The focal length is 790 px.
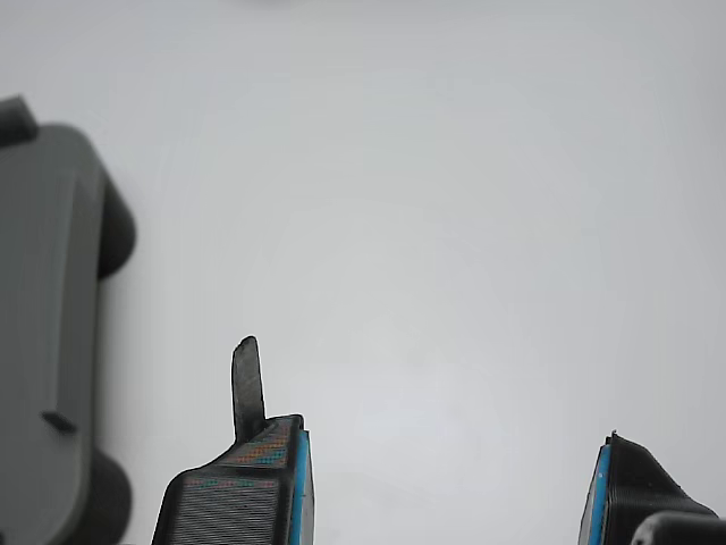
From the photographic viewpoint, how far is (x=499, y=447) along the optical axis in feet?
0.919

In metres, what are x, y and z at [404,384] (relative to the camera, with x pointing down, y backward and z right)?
(0.035, -0.292, 0.011)

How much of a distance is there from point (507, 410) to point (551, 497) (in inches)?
1.49

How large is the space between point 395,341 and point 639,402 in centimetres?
9.8

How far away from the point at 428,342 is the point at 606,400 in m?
0.073

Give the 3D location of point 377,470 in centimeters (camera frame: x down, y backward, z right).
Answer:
(6.5, -27.9, 0.0)

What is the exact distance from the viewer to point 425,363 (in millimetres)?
295

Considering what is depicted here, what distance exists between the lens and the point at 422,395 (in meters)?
0.290

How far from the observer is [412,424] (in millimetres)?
286

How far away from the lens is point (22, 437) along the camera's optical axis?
0.741ft

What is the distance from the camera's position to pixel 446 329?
30.0cm

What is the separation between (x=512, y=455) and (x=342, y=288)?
0.305 feet

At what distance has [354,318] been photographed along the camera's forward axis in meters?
0.304

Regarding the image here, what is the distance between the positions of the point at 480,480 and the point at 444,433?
0.89 inches

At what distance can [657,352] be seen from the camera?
0.291 meters

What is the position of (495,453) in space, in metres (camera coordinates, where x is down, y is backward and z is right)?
(0.060, -0.279, 0.044)

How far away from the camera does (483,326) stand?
300mm

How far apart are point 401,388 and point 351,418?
0.022 m
